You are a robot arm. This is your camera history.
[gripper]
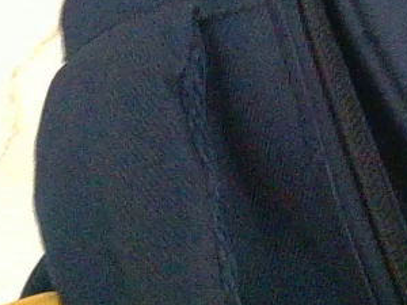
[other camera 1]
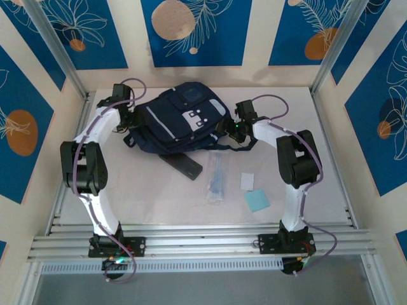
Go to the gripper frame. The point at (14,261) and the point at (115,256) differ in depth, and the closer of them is the point at (115,256).
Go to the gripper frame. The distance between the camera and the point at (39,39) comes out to 19.5 cm.
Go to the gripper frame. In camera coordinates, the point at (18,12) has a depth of 19.5 cm.
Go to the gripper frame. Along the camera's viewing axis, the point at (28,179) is 20.0 cm out.
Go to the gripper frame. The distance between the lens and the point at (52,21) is 19.5 cm.
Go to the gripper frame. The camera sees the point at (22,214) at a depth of 20.1 cm.
